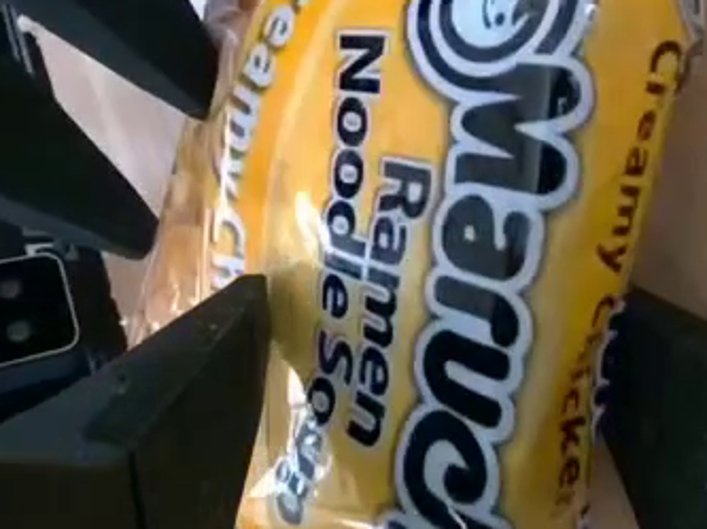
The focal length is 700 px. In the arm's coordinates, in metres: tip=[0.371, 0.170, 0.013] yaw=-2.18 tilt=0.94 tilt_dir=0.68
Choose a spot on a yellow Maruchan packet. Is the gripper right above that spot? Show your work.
Yellow Maruchan packet: at (459, 9)
Where the gripper would land: (431, 301)
Offset right in the image ≈ 0.020 m
Offset up in the image ≈ 0.042 m
Image right, in the arm's axes = (cos(yaw), sin(yaw)) = (cos(-2.18), sin(-2.18)) = (-0.572, -0.820)
Image up, in the arm's axes = (-sin(yaw), cos(yaw)) = (0.820, -0.572)
Move = offset right * image right + offset up * image up = 0.020 * (-0.572, -0.820) + 0.042 * (0.820, -0.572) = (0.023, -0.040) m
Goal = tip + move = (0.371, 0.170) + (0.023, -0.040) = (0.394, 0.130) m
Length of the move = sqrt(0.023^2 + (-0.040)^2) = 0.046 m
Lined up (within 0.02 m)? 0.046 >= 0.02, so no
